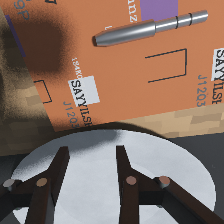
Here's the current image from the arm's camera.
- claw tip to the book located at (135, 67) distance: 64 millimeters.
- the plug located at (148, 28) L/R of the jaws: Right.
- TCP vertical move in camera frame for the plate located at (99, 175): Down.
